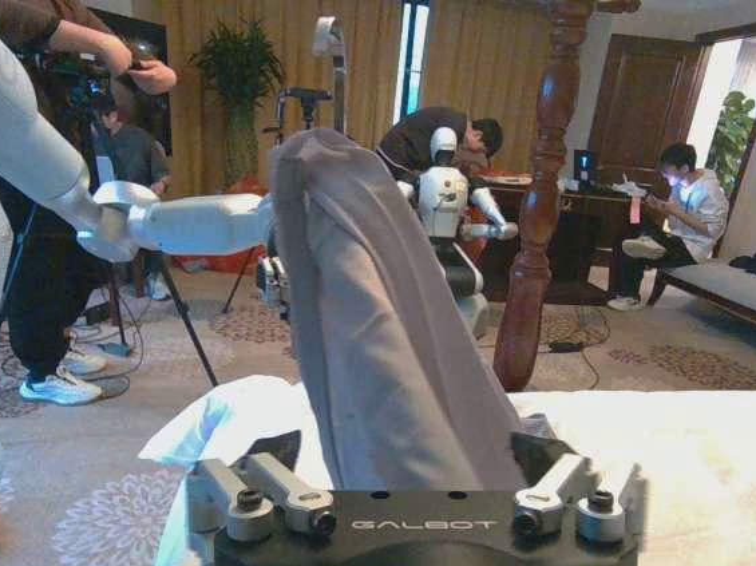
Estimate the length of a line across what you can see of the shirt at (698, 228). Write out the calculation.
True size ≈ 56.7 cm
Edges: (698, 179), (698, 261)
Size in the image = 261 − 179 = 82 px
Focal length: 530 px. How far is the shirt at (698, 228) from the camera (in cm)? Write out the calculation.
Distance from the camera = focal length × true size / size in the image = 530 × 56.7 / 82 = 366.5 cm
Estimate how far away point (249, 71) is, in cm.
421.7
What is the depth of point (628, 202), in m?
3.596
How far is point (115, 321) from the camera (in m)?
2.645
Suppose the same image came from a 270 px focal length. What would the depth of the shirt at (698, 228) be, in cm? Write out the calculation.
Distance from the camera = focal length × true size / size in the image = 270 × 56.7 / 82 = 186.7 cm
